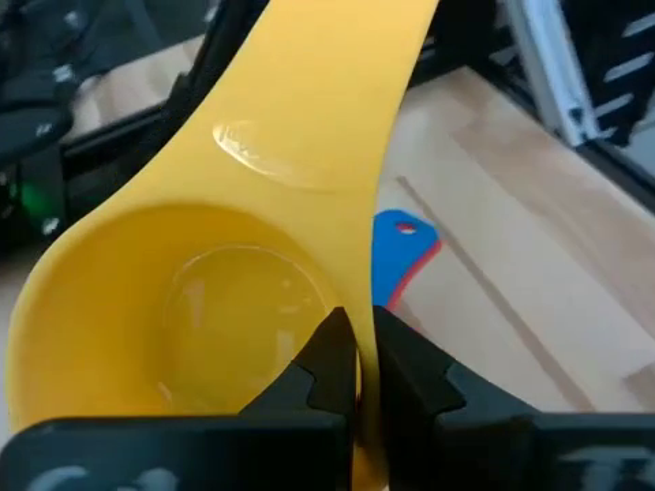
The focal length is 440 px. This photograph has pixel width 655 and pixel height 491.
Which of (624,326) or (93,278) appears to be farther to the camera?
(624,326)

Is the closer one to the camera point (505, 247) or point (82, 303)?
point (82, 303)

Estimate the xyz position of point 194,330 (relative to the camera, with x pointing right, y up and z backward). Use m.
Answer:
(-0.039, -0.025, -0.127)

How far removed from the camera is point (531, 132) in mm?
288

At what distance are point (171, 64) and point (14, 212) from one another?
0.197 m

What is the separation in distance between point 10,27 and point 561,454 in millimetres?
1973

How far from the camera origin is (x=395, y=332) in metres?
0.089

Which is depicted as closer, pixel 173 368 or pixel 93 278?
pixel 93 278

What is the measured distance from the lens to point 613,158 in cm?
26.3

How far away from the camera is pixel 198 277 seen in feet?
0.413

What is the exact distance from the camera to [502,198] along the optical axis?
0.853ft

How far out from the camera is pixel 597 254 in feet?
0.754

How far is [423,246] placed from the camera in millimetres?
181

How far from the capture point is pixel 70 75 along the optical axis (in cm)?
39.3

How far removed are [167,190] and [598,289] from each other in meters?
0.210

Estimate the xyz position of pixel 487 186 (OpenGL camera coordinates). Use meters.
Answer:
(0.096, 0.036, -0.267)

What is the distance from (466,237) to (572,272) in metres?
0.055
